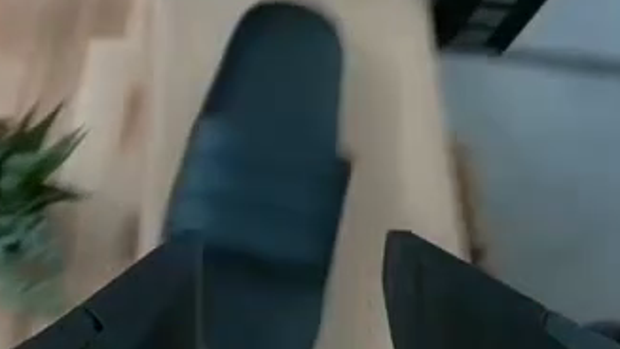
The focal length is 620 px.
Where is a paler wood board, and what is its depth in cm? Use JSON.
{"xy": [397, 188], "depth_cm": 40.2}
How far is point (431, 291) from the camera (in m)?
0.08
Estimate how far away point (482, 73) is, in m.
1.81
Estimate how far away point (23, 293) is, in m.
0.46
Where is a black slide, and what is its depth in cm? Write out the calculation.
Pixel: (264, 188)
Edges: (181, 172), (341, 203)
Apparent size = sqrt((341 - 181)^2 + (203 - 172)^2) = 163 px
Real size: about 8.8 cm
Depth = focal length * real size / apparent size = 620 * 8.8 / 163 = 33.5 cm
